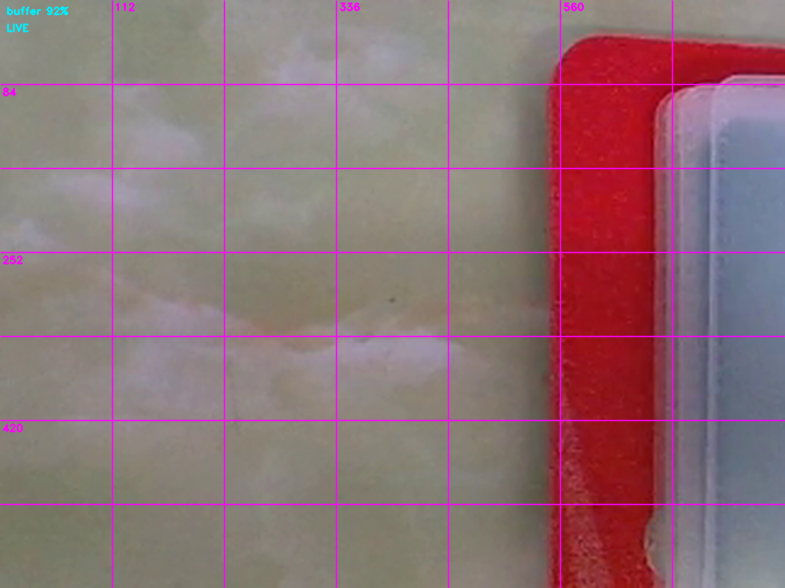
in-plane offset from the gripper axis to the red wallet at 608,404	3 centimeters right, then 1 centimeter up
